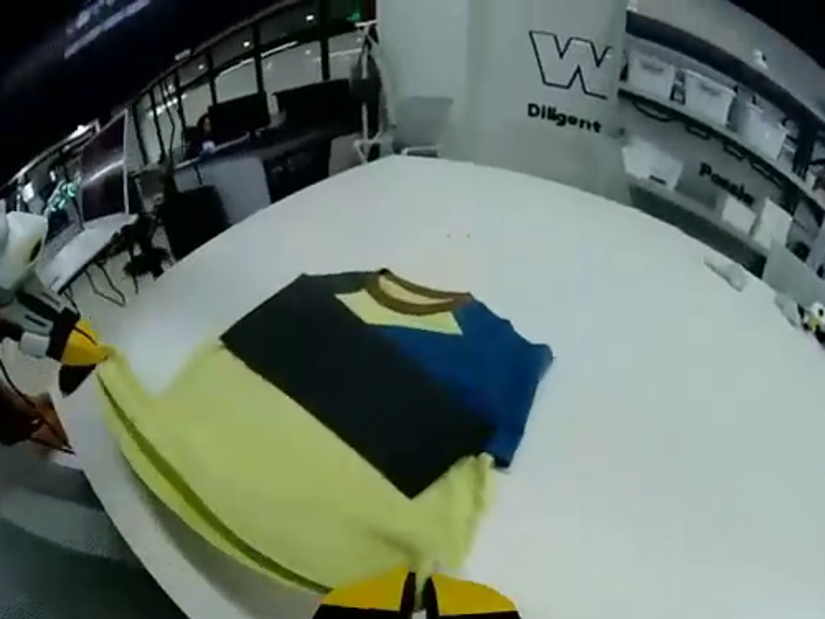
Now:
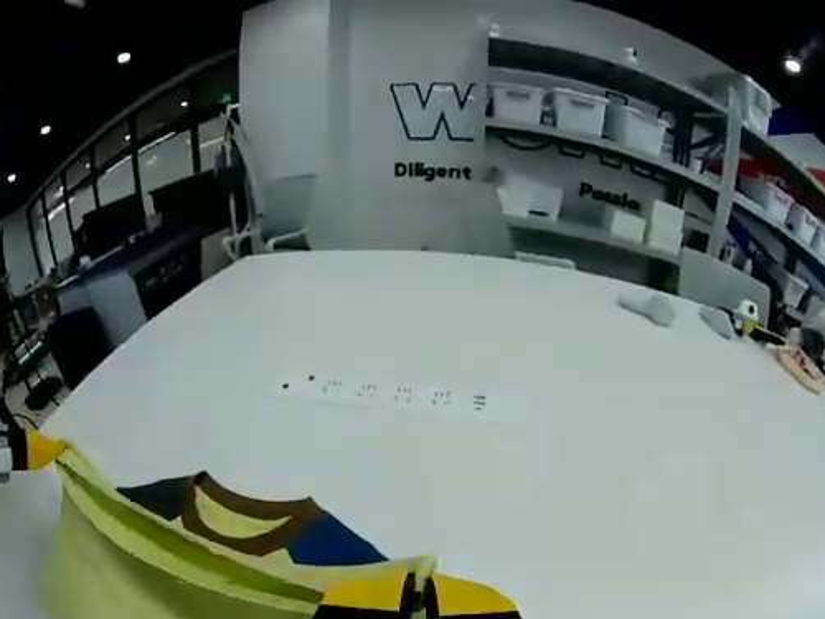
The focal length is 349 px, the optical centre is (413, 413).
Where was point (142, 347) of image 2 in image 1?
[307, 202]
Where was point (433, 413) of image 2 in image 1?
[553, 274]
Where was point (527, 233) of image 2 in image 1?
[644, 195]
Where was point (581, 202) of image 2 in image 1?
[699, 180]
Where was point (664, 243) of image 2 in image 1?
[767, 241]
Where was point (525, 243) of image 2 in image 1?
[641, 203]
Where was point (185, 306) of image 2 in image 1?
[343, 181]
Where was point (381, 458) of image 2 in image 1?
[517, 286]
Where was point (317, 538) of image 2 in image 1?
[473, 312]
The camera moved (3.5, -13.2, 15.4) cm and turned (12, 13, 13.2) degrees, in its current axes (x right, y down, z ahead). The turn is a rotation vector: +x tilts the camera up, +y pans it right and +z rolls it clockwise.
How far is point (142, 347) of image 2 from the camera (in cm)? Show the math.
Match in image 1: (307, 202)
Lens distortion: too large to triangulate
Depth ~ 50.5 cm
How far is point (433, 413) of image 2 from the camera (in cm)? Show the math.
Match in image 1: (553, 274)
Lens distortion: too large to triangulate
Depth ~ 36.4 cm
